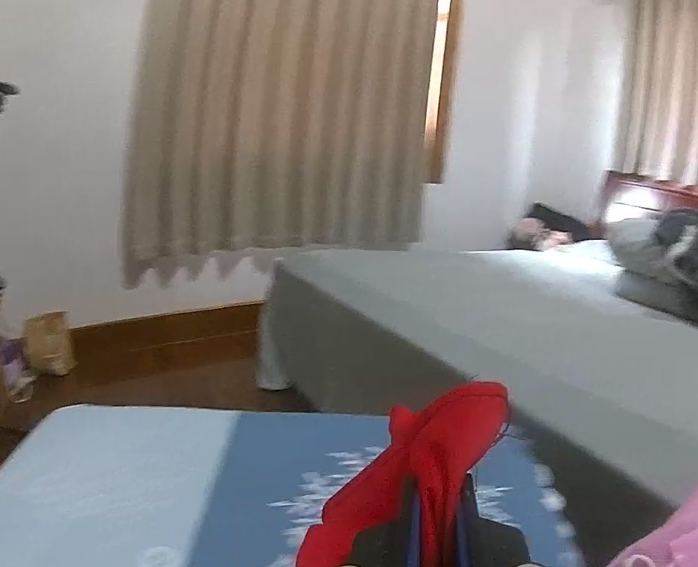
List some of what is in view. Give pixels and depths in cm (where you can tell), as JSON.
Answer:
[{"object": "blue table", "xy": [87, 504], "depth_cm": 34.2}, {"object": "red glove", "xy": [437, 451]}]

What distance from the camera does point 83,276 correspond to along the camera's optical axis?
185.4 cm

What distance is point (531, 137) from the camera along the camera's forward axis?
2876 millimetres

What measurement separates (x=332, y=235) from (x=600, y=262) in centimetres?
136.5

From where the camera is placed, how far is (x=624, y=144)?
2369 millimetres

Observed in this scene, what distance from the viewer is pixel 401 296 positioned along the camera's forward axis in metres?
1.221

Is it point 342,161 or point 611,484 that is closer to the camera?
point 611,484

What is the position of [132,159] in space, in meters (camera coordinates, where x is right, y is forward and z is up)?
(-0.959, 1.806, 0.576)

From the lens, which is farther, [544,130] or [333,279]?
[544,130]

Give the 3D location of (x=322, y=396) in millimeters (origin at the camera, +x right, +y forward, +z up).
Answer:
(-88, 1438, -357)

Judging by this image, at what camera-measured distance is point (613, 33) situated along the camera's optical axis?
2420 mm

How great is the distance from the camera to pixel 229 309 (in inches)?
86.39

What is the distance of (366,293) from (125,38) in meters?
1.650

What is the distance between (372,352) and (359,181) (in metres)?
1.344

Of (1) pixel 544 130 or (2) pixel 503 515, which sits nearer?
(2) pixel 503 515

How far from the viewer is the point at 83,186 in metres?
1.770

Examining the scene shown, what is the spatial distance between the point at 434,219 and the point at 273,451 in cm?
235.7

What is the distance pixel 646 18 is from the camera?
6.901 feet
